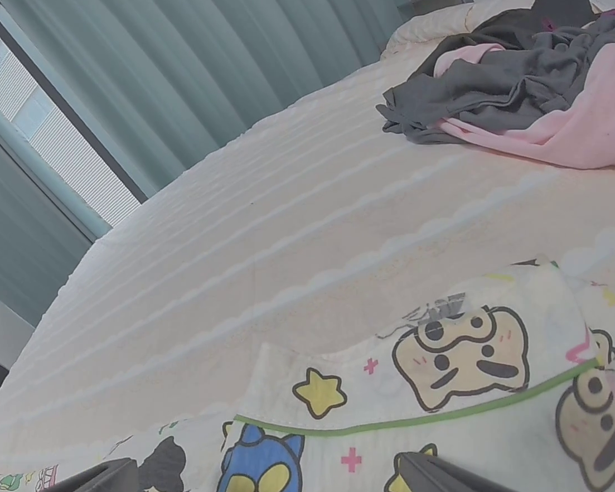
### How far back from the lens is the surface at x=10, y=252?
Approximately 1379 mm.

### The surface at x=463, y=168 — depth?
Estimated at 245 mm.

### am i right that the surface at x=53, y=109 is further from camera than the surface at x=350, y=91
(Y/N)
Y

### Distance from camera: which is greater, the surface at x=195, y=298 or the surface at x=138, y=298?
The surface at x=138, y=298 lies farther out.

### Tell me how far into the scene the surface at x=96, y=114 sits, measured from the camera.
Looks like 1191 mm.

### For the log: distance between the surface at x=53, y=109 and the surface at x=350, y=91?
Just about 1560 mm.

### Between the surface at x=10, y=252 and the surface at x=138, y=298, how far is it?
Around 2052 mm, point to point.

